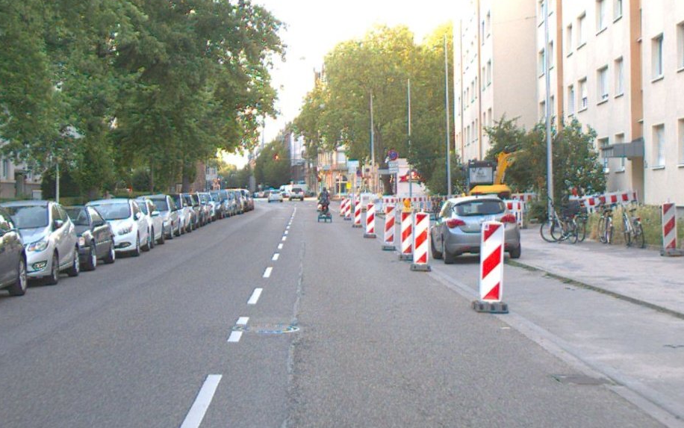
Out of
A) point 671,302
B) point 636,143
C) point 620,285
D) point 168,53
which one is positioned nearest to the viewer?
point 671,302

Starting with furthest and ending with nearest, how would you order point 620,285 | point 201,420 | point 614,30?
1. point 614,30
2. point 620,285
3. point 201,420

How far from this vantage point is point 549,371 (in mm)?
10833

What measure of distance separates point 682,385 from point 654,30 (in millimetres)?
31643

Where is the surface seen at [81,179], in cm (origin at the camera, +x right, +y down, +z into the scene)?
(-1189, -148, 5490)

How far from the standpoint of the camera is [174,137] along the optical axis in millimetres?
73278

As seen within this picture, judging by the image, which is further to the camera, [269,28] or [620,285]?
[269,28]

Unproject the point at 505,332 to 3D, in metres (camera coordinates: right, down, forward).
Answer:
(1.87, 1.29, 13.82)

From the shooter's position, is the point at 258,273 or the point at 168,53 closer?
the point at 258,273

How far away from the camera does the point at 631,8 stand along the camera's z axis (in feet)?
143

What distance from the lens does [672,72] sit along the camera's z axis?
1470 inches

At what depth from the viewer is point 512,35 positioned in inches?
2763

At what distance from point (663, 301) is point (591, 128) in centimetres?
3180

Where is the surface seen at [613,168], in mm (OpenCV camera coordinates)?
(10614, -1685, 47109)

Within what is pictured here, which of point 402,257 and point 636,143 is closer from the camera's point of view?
point 402,257

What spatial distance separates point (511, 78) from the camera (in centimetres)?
7026

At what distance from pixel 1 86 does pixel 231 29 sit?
2618 centimetres

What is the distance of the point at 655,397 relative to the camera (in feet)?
31.1

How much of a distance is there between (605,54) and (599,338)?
3658 centimetres

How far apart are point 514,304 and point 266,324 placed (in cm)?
450

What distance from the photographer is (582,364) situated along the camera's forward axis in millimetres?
11504

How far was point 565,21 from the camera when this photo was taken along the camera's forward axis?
58462 millimetres

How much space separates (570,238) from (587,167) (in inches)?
465
